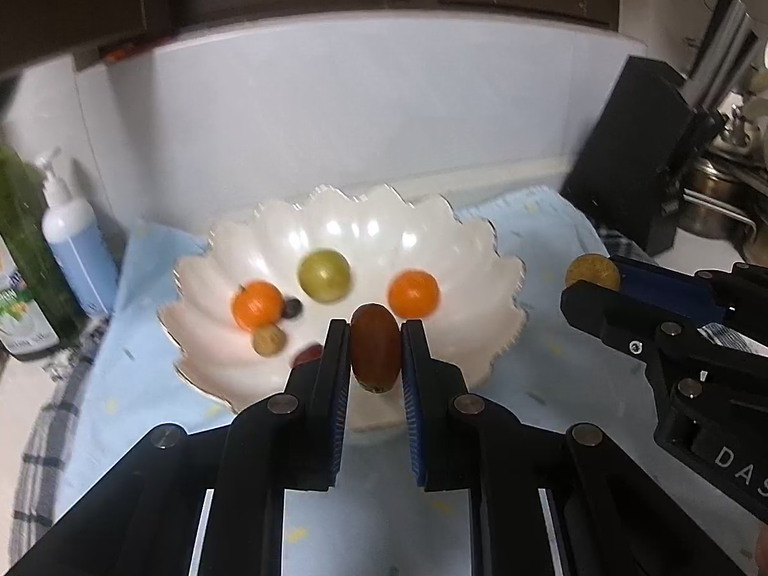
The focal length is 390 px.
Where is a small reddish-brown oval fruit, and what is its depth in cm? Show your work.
Position in the image: (373, 342)
Opposite edges: (372, 303), (377, 392)
Span in pixels = sqrt((377 - 372)^2 + (392 - 303)^2) = 89 px
Real span ≈ 2.9 cm
Depth = focal length * real span / span in pixels = 390 * 2.9 / 89 = 12.7 cm
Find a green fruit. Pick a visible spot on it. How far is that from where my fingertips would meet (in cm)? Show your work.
Where the fingertips would meet: at (373, 332), depth ≈ 13.1 cm
Green fruit: at (324, 274), depth ≈ 33.4 cm
Forward = object depth - fingertip depth = 33.4 - 13.1 = 20.3 cm
Right of the fingertips ≈ -4.3 cm
Down from the fingertips ≈ 0.3 cm
Total distance = sqrt(forward^2 + right^2 + down^2) = sqrt(20.3^2 + (-4.3)^2 + 0.3^2) = 20.8 cm
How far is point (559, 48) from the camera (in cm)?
42.6
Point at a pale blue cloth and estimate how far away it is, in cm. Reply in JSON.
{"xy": [377, 549], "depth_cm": 17.3}
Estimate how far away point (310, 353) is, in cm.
28.3
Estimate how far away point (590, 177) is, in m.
0.449
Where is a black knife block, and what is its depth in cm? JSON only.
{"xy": [622, 183], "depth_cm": 39.6}
